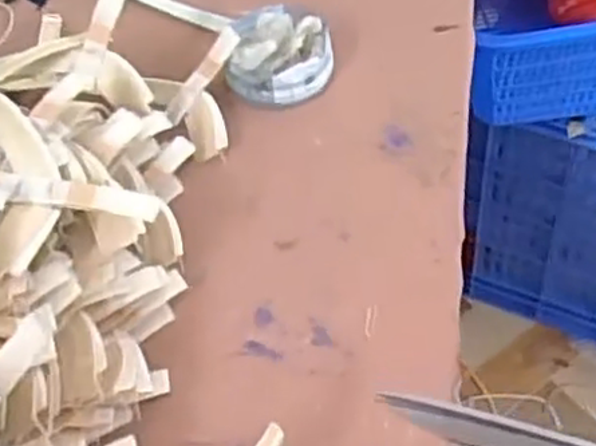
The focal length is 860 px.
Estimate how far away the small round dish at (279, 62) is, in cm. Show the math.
Opposite edges: (225, 64), (334, 63)
True size ≈ 7.0 cm
Apparent size = sqrt((334 - 225)^2 + (64 - 63)^2) = 109 px
Depth = focal length * true size / apparent size = 860 * 7.0 / 109 = 55.2 cm
